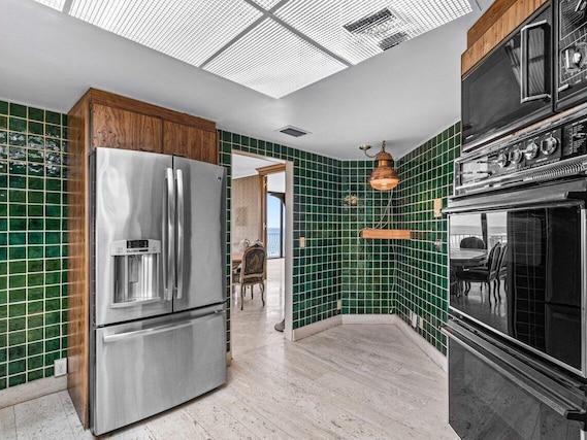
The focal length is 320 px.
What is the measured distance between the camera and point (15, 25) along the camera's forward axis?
4.74 feet

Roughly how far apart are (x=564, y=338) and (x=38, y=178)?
10.4ft

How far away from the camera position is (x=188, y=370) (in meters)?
2.35

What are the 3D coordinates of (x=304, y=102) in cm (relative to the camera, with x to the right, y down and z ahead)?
(8, -87, 242)

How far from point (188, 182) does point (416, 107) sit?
5.99 ft

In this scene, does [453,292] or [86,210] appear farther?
[86,210]

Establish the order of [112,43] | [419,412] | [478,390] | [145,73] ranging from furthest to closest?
1. [419,412]
2. [145,73]
3. [112,43]
4. [478,390]

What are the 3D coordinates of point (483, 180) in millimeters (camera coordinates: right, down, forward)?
(758, -157, 1314)

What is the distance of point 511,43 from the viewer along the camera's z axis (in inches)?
45.9

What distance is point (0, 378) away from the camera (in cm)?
229

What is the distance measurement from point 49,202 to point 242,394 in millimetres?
2134

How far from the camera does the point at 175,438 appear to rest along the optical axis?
2.02m

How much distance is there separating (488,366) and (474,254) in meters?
0.42

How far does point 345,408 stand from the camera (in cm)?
237

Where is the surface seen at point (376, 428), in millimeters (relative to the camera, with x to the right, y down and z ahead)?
(541, 1369, 2145)

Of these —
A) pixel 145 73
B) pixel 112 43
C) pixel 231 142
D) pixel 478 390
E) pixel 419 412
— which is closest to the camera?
pixel 478 390

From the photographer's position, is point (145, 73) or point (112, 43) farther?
point (145, 73)

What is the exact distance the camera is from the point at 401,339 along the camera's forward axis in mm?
3773

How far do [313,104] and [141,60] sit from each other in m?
1.19

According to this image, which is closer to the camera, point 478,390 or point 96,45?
point 478,390

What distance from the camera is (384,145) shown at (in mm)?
3624

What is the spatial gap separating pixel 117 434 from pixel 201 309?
35.6 inches

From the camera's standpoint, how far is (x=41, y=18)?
1396 mm
